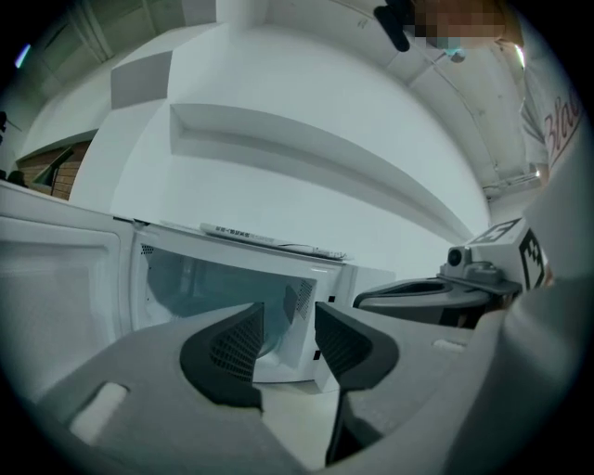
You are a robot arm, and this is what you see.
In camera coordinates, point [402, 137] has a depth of 24 in.
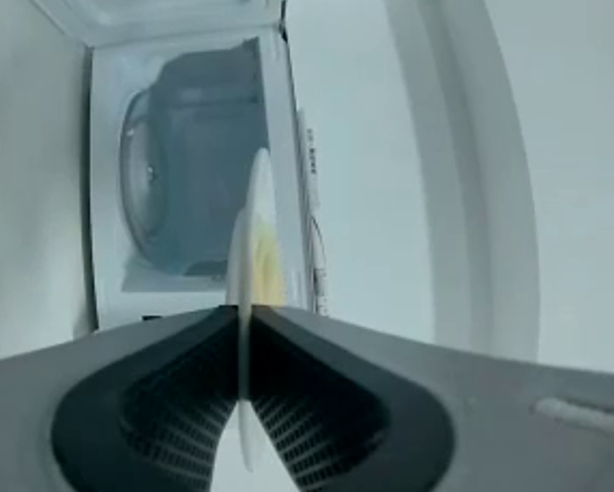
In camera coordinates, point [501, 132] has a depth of 25 in.
